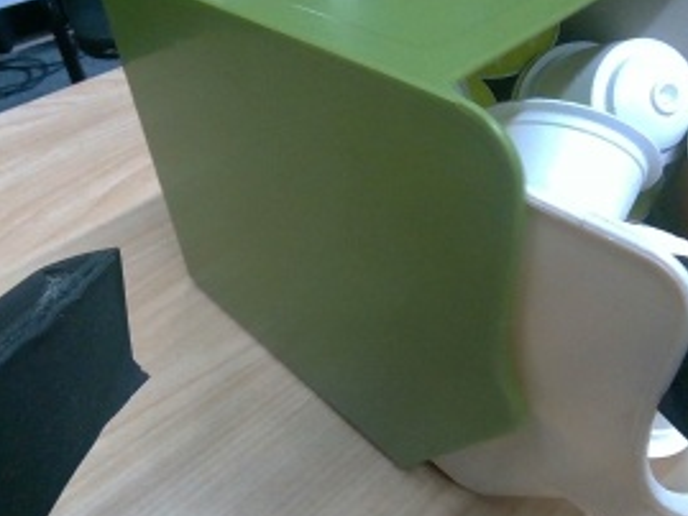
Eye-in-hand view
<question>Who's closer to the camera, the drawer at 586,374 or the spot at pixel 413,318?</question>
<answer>The closer one is the drawer at 586,374.</answer>
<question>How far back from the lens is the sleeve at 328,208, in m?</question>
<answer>It's 0.125 m away.</answer>
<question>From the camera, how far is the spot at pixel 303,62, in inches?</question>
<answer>Roughly 4.1 in from the viewpoint.</answer>
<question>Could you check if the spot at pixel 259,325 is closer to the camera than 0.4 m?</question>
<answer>Yes</answer>
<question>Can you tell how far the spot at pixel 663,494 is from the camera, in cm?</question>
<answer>The camera is 9.7 cm from the spot at pixel 663,494.</answer>
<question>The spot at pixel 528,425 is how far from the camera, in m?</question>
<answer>0.110 m, roughly.</answer>
